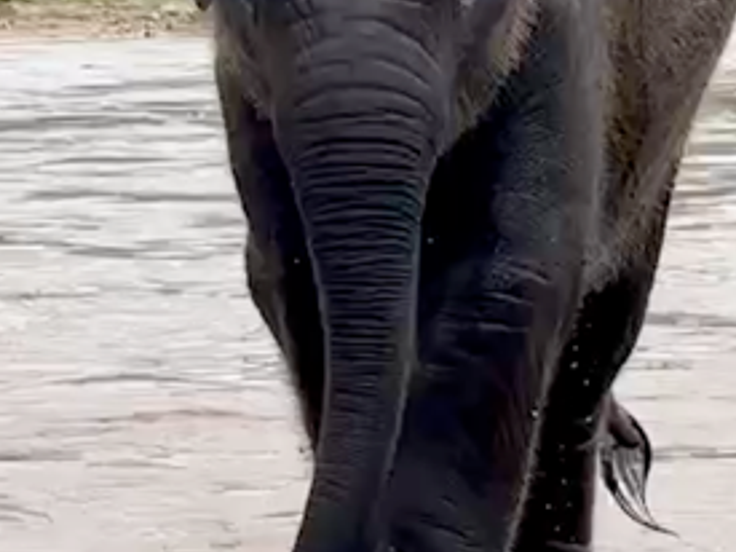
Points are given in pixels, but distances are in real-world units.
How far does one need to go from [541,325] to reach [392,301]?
0.67m

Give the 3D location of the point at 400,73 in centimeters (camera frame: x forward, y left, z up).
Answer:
(521, -5, 33)

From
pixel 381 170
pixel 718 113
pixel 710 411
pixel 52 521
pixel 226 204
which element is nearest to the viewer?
pixel 381 170

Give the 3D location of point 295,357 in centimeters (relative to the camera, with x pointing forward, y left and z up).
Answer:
(609, 14, -16)

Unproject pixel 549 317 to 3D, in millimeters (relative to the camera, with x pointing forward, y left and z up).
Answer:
(5843, -334, -76)

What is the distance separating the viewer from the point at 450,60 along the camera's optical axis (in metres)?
5.37

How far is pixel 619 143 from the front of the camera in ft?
21.6

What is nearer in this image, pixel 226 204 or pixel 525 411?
pixel 525 411

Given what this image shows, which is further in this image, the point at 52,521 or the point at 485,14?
the point at 52,521

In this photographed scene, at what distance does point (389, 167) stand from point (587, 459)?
82.0 inches

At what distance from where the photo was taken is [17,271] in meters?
12.8

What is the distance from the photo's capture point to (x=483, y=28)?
17.9 ft

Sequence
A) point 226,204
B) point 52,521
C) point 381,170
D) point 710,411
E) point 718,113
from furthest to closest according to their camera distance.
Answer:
point 718,113, point 226,204, point 710,411, point 52,521, point 381,170

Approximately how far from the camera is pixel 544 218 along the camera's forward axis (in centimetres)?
582

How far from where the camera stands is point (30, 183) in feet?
54.0

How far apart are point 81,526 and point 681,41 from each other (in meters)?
1.94

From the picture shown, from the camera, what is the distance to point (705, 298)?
39.0ft

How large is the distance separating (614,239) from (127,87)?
17.4 metres

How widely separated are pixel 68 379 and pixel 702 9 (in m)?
3.42

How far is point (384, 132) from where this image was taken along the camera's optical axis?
204 inches

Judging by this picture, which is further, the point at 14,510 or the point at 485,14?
the point at 14,510

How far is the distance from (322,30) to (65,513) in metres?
2.99

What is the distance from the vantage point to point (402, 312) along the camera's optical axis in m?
5.23
